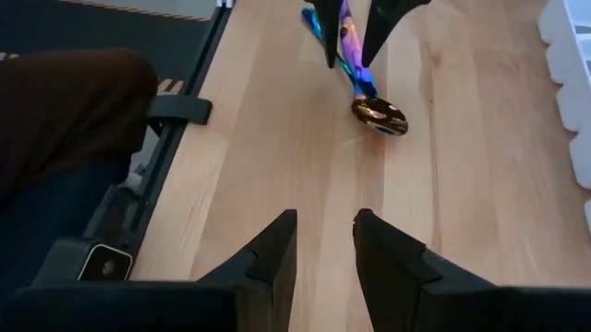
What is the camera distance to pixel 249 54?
318mm

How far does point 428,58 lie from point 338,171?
17.2cm

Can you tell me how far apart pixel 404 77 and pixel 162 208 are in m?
0.264

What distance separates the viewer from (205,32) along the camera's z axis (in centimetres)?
33.1

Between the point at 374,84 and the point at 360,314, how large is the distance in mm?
210

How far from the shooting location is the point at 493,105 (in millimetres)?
294

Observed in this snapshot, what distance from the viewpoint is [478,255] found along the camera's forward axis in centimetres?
23.0

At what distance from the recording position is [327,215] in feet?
0.796

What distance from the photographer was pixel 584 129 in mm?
249

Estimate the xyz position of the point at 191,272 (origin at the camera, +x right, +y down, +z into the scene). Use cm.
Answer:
(-7.8, 7.9, 22.2)

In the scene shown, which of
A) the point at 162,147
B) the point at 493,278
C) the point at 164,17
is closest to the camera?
the point at 493,278

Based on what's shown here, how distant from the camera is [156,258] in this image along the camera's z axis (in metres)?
0.225

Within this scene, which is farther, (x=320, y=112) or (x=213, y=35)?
(x=213, y=35)

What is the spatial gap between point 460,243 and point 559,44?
23.2 cm

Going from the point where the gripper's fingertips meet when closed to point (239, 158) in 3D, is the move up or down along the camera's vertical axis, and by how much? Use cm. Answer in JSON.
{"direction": "up", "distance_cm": 2.6}

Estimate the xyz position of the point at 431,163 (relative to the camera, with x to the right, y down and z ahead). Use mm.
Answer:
(121, -3, 265)

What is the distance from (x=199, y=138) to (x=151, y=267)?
0.115 m

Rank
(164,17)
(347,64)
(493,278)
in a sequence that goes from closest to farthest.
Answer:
(493,278), (347,64), (164,17)

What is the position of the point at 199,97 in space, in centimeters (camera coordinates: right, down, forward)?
(-9.4, -6.8, 29.1)

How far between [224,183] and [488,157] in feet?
0.778

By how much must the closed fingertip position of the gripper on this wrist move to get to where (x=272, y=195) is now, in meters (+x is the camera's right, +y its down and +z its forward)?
(-0.030, 0.005, 0.140)

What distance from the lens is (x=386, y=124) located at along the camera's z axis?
26.7cm

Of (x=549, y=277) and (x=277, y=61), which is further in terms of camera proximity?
(x=277, y=61)

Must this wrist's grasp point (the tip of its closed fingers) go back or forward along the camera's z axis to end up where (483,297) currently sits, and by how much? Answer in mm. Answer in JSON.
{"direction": "back", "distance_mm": 67}

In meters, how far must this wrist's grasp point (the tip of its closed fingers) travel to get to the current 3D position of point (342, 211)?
0.139

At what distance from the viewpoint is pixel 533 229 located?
0.240m

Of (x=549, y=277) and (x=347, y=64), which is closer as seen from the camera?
(x=549, y=277)
